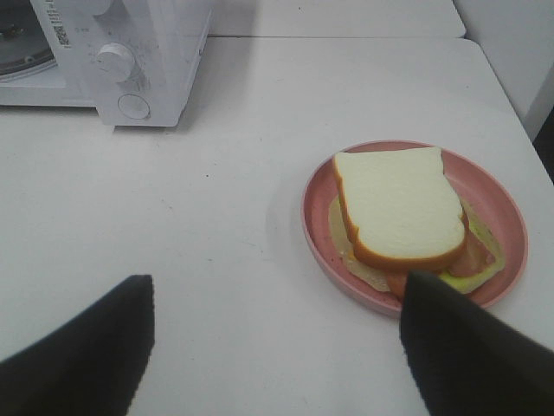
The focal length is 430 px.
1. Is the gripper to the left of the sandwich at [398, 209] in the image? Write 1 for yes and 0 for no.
1
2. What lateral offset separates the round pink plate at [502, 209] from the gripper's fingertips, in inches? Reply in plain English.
To be in line with the round pink plate at [502, 209], the fingertips should slide 8.9 inches right.
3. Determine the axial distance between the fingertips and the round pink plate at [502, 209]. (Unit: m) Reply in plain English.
Measured along the approach axis, the fingertips are short of the round pink plate at [502, 209] by 0.287 metres.
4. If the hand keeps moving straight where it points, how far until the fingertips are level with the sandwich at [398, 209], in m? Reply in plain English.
The axial distance from the jaws to the sandwich at [398, 209] is 0.251 metres.
